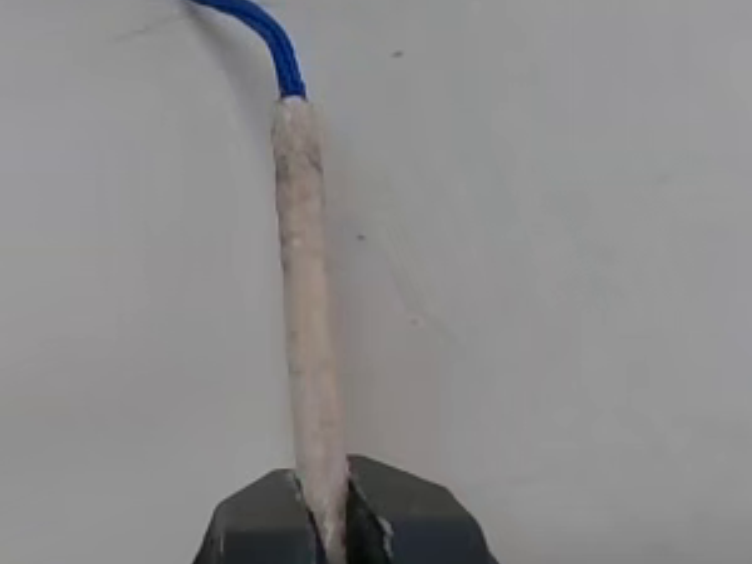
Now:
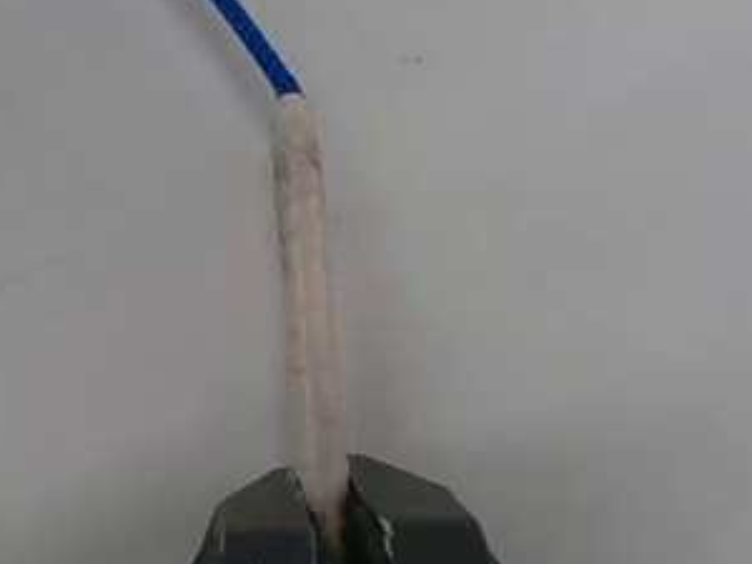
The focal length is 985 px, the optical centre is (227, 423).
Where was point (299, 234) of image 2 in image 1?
moved
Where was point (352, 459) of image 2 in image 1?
moved
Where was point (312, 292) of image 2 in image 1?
moved
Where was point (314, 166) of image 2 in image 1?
moved
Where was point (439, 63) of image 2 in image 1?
out of view
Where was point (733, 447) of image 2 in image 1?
out of view
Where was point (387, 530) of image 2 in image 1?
on the gripper
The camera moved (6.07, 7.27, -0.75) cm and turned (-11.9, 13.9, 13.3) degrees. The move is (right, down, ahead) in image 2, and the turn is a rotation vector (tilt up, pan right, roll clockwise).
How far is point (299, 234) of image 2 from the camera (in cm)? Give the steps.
In image 1: it moved, so can't triangulate
Depth ≈ 10.5 cm
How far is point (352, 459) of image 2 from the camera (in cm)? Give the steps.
In image 1: it moved, so can't triangulate
Depth ≈ 9.6 cm
